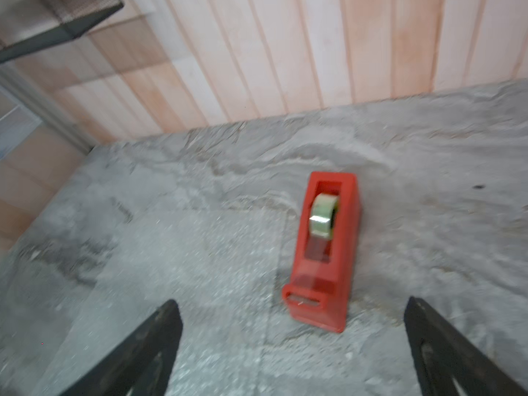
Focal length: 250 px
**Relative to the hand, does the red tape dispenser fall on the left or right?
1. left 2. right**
2.

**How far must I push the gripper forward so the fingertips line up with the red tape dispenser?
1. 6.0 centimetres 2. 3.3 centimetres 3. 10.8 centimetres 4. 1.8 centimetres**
3.

